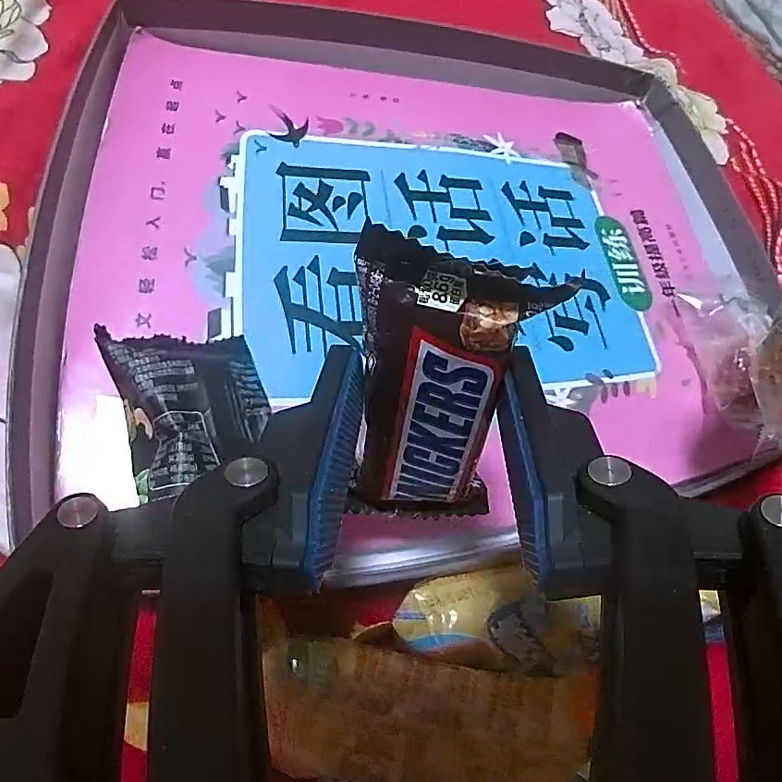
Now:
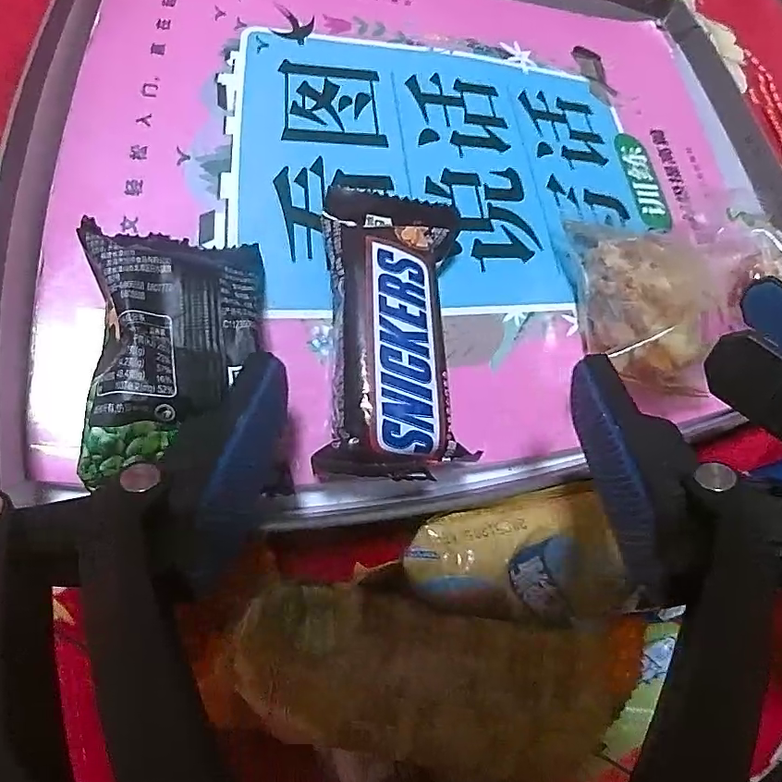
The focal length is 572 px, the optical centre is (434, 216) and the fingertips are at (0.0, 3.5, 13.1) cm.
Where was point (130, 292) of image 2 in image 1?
[165, 395]
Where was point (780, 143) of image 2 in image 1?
[760, 211]
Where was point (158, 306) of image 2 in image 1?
[191, 404]
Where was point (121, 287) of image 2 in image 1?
[156, 392]
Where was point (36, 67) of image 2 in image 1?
[54, 175]
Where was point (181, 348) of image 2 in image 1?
[215, 438]
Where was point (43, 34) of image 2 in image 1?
[59, 143]
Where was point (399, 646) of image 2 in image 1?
[392, 691]
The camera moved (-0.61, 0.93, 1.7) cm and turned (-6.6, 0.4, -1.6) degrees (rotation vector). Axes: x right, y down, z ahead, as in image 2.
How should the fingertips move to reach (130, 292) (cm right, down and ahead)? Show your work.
Match in image 1: (165, 395)
Lens distortion: too large to triangulate
Depth by eye ≈ 11.4 cm
Right of the camera ≈ -6.8 cm
Down from the camera ≈ 1.7 cm
Offset = (right, down, depth) - fingertips = (-6.8, 1.7, 11.4) - (0.0, 3.5, 13.1) = (-6.8, -1.8, -1.7) cm
Is that point where the fingertips would close? no
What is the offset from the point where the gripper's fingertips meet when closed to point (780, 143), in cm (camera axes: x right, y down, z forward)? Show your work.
Match in image 1: (760, 211)
Lens distortion: too large to triangulate
Depth by eye ≈ 28.6 cm
Right of the camera ≈ 20.1 cm
Down from the camera ≈ -4.2 cm
Offset = (right, down, depth) - fingertips = (20.1, -4.2, 28.6) - (0.0, 3.5, 13.1) = (20.1, -7.7, 15.5) cm
Is that point where the fingertips would close? no
